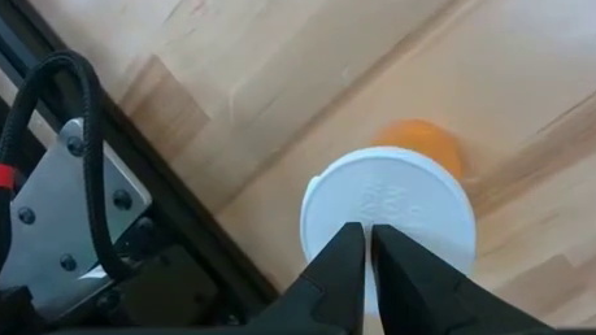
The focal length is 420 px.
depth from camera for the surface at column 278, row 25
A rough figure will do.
The camera is 6 inches from the surface at column 278, row 25.
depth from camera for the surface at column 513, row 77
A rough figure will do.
The camera is 5 inches from the surface at column 513, row 77.
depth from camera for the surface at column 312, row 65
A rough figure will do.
The camera is 6 inches from the surface at column 312, row 65.
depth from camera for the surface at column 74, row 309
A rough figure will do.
The camera is 6 inches from the surface at column 74, row 309.
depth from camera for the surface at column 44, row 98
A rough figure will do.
The camera is 7 inches from the surface at column 44, row 98.
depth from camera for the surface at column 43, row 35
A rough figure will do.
The camera is 8 inches from the surface at column 43, row 35.
